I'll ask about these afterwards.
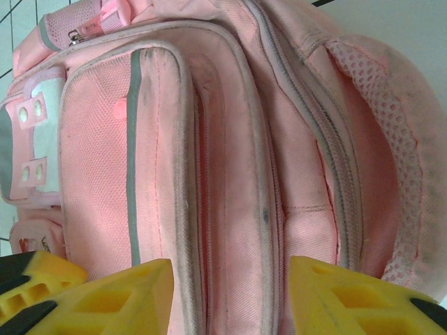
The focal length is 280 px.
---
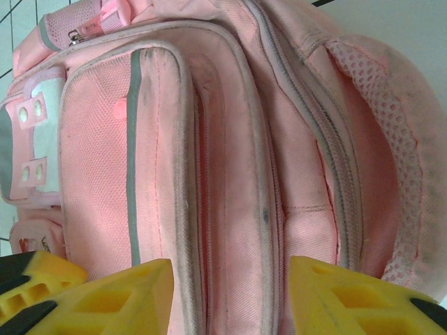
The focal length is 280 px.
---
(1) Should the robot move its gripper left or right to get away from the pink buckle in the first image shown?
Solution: right
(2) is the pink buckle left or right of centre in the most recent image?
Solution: left
